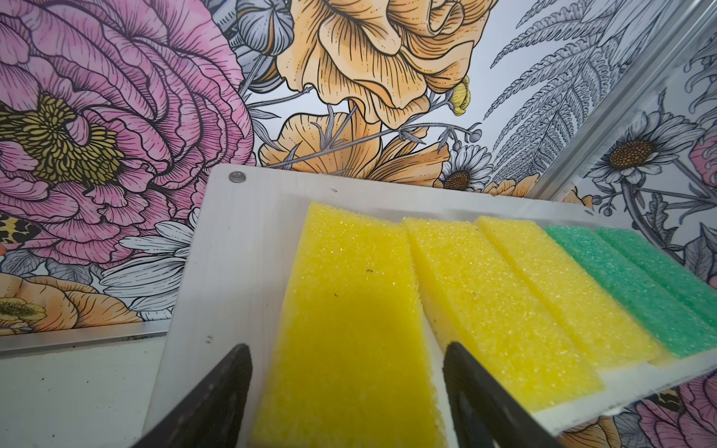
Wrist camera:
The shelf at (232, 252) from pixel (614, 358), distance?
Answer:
Approx. 23.1 cm
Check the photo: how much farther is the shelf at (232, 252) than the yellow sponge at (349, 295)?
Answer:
Approx. 3.0 cm
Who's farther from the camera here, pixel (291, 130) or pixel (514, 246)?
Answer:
Pixel (291, 130)
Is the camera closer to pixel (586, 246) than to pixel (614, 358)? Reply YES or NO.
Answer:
NO
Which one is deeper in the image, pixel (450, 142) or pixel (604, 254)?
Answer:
Pixel (450, 142)
